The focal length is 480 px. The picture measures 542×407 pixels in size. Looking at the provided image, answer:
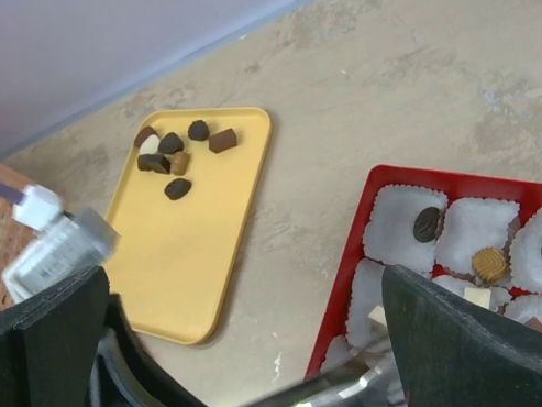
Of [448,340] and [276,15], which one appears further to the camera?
[276,15]

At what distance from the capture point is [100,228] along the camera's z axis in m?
0.229

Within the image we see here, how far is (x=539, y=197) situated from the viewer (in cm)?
42.2

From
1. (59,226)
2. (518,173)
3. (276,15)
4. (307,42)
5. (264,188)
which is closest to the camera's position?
(59,226)

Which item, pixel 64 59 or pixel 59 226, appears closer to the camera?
pixel 59 226

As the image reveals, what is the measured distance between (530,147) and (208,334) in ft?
1.239

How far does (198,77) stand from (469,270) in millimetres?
467

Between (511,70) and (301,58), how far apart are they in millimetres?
251

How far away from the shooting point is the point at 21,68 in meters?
0.734

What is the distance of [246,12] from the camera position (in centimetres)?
71.3

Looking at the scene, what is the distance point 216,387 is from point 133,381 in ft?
0.892

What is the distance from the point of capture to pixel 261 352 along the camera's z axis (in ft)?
1.620

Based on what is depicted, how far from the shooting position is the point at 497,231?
43.5 cm

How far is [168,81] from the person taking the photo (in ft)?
2.410

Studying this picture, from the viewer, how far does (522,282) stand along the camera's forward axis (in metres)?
0.405

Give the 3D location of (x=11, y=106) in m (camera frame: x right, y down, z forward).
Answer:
(-0.441, -0.165, 0.793)

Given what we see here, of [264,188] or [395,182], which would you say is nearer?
[395,182]

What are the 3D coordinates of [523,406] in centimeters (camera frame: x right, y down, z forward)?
(3.9, 3.1, 7.4)

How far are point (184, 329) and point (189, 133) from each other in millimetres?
260

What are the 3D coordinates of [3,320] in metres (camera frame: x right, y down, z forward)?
(-0.056, 0.024, 0.096)

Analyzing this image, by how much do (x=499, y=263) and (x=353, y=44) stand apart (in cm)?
33.0

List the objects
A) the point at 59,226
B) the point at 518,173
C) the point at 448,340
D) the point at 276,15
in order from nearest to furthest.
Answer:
the point at 448,340, the point at 59,226, the point at 518,173, the point at 276,15

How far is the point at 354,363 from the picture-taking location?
30.0 cm
